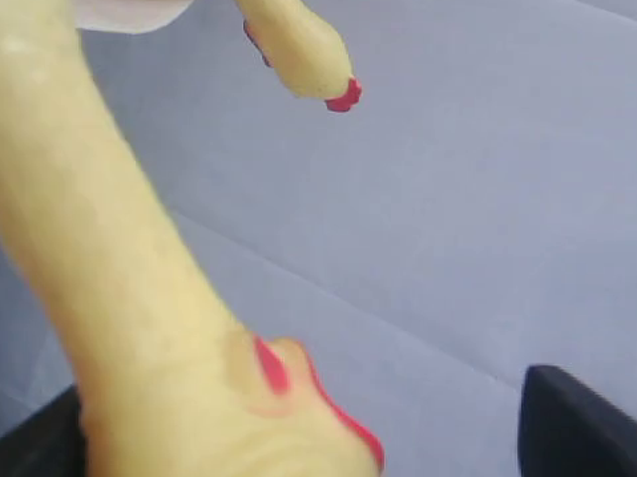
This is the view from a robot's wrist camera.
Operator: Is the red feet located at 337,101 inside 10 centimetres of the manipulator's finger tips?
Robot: no
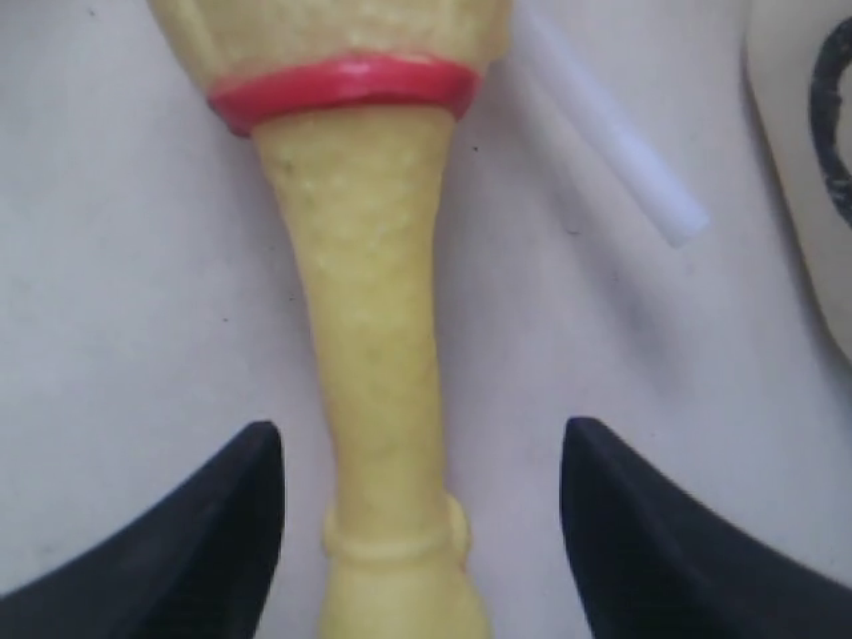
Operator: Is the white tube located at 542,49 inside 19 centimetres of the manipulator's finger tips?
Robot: yes
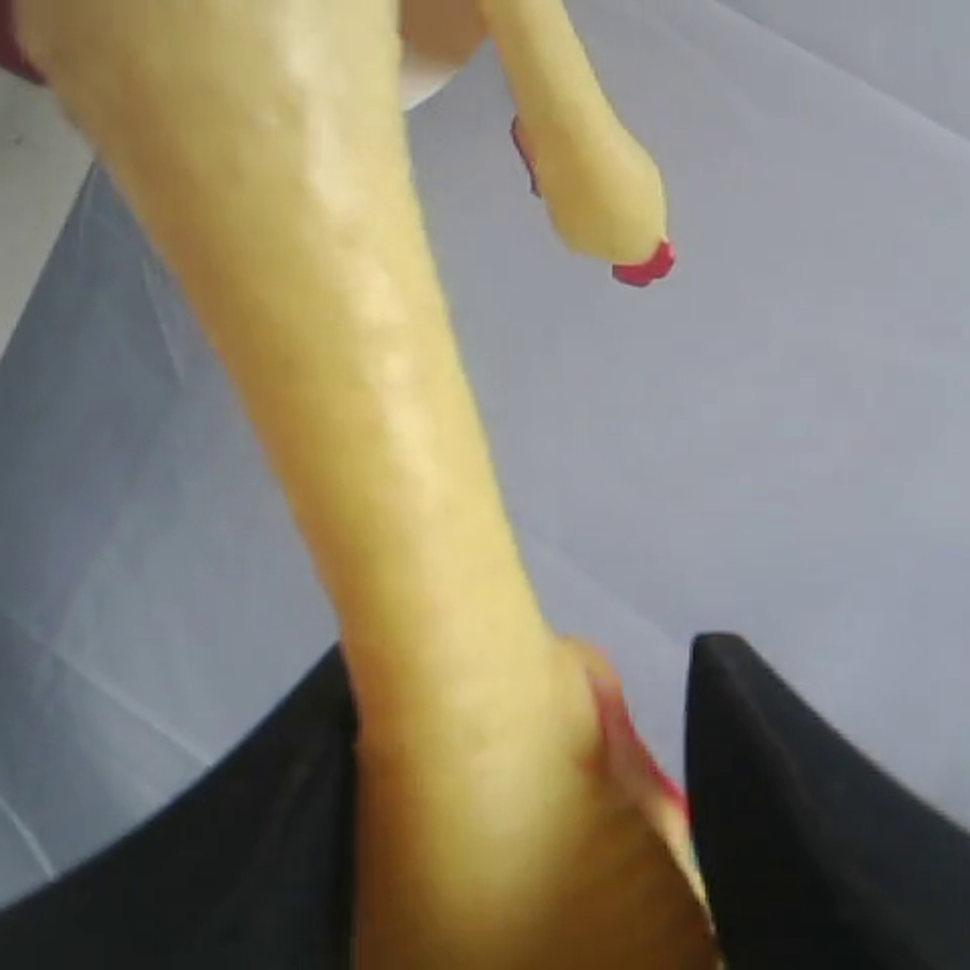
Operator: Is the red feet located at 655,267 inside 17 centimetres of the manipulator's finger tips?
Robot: no
